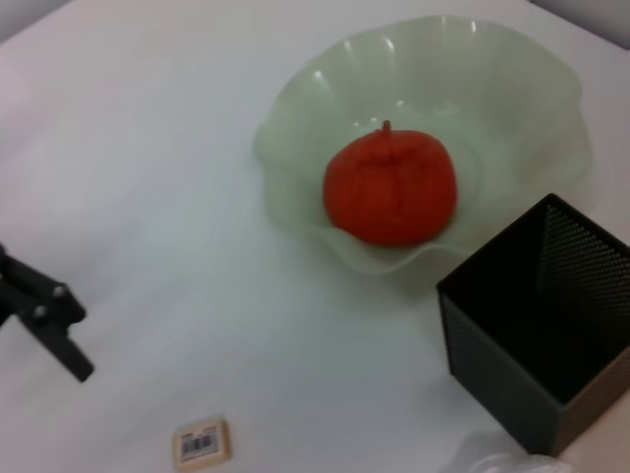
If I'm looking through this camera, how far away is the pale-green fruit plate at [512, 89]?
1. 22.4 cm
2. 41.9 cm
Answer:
2
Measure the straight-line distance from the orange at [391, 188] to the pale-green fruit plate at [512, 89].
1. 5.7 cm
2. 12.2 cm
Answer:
2
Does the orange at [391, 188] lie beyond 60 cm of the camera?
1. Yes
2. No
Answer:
2
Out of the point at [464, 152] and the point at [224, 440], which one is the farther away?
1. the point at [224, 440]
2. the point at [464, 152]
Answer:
2
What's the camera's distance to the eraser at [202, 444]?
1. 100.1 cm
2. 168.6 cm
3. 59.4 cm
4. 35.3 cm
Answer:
4
